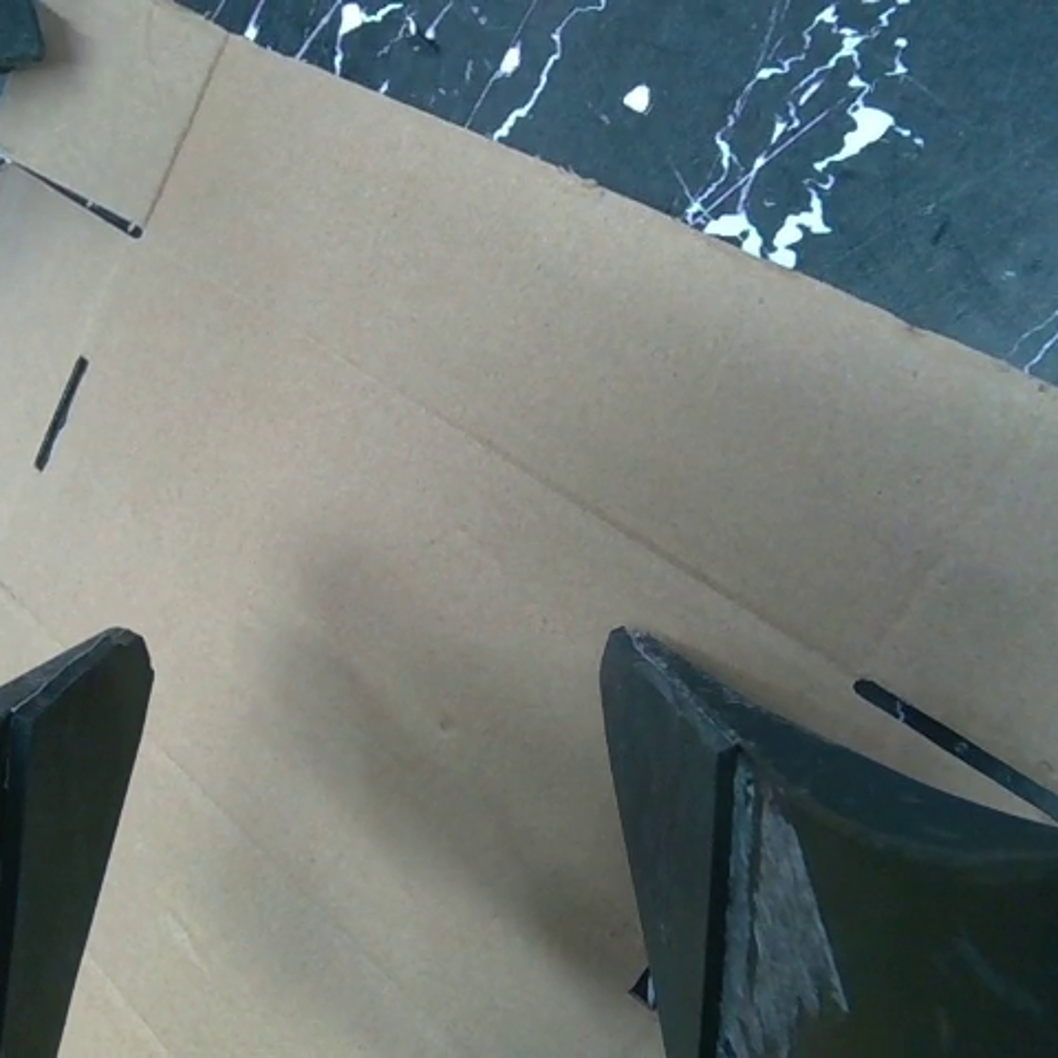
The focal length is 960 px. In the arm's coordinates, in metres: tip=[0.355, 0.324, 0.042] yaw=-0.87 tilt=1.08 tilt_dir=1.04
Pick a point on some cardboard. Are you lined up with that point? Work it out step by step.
Cardboard: pixel (477, 424)
Going straight down, the gripper lands at: (448, 649)
Error right in the image ~ 0.007 m
Error up in the image ~ 0.040 m
Image right, in the arm's axes = (cos(yaw), sin(yaw)) = (cos(-0.87), sin(-0.87)) = (0.645, -0.764)
Image up, in the arm's axes = (-sin(yaw), cos(yaw)) = (0.764, 0.645)
Move = error right * image right + error up * image up = 0.007 * (0.645, -0.764) + 0.040 * (0.764, 0.645) = (0.035, 0.020) m
Goal = tip + move = (0.355, 0.324) + (0.035, 0.020) = (0.390, 0.344) m
Distance to move = sqrt(0.035**2 + 0.020**2) = 0.040 m
Lined up (within 0.02 m)? 0.040 >= 0.02, so no
